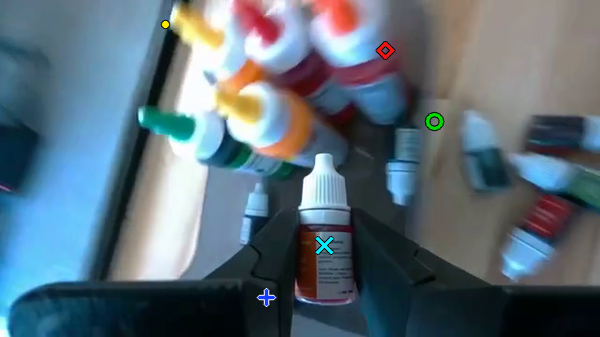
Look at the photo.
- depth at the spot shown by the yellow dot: 31.4 cm
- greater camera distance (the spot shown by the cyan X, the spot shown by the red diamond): the spot shown by the red diamond
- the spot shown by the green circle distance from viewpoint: 19.4 cm
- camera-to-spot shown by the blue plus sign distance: 5.1 cm
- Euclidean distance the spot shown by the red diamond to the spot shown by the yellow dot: 27.3 cm
